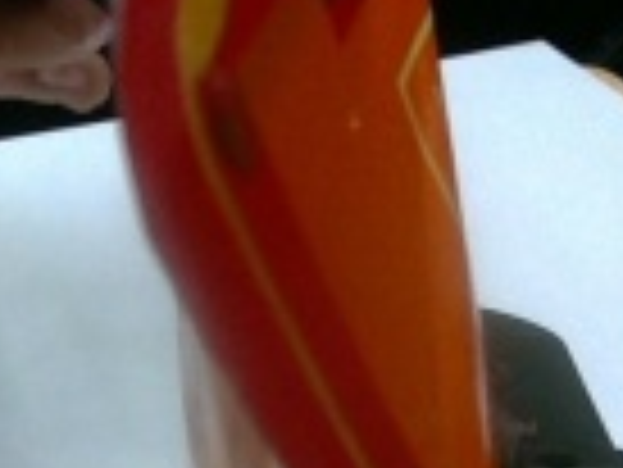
- depth from camera for the spot at pixel [525, 352]
- 107 mm
- depth from camera for the spot at pixel [570, 79]
- 699 mm
- depth from camera for the spot at pixel [479, 93]
- 676 mm
- depth from camera for the spot at pixel [129, 347]
- 456 mm
- depth from camera for the spot at pixel [120, 397]
- 429 mm
- depth from camera for the spot at pixel [538, 84]
- 693 mm
